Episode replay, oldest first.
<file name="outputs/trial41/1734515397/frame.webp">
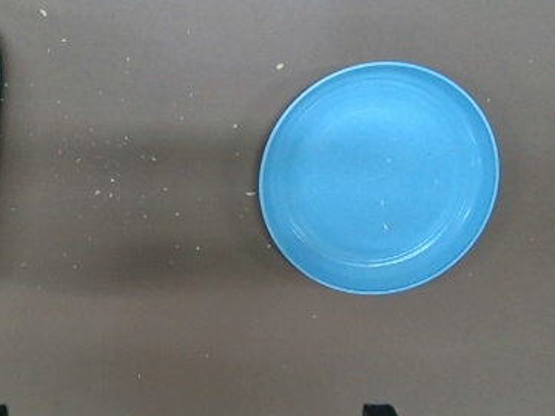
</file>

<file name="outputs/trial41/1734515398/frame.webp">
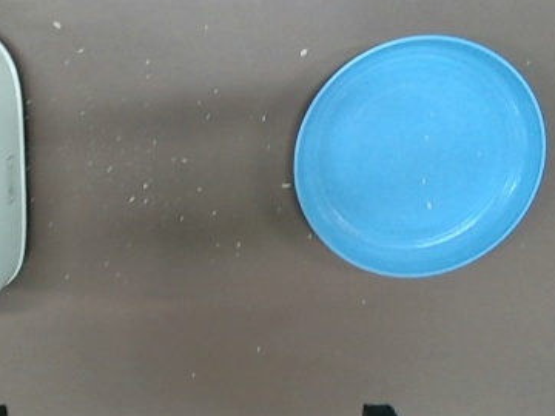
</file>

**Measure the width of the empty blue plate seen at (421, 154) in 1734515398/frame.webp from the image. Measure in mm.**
201 millimetres

